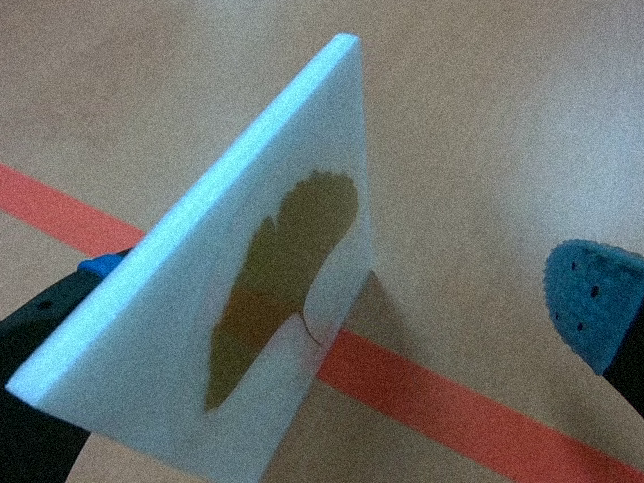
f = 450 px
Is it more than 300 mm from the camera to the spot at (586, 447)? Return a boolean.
false
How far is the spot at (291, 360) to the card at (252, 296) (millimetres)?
approximately 40 mm
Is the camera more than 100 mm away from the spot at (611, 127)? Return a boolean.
true
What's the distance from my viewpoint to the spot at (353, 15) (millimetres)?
approximately 259 mm
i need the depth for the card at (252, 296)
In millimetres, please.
approximately 92 mm
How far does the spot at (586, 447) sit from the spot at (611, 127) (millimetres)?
approximately 141 mm
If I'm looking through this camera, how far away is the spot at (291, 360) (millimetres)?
approximately 125 mm
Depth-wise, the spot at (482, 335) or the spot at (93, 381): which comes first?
the spot at (93, 381)
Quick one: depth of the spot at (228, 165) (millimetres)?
approximately 74 mm
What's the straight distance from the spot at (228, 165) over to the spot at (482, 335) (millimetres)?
approximately 115 mm
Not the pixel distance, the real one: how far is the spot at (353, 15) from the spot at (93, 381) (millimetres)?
approximately 255 mm
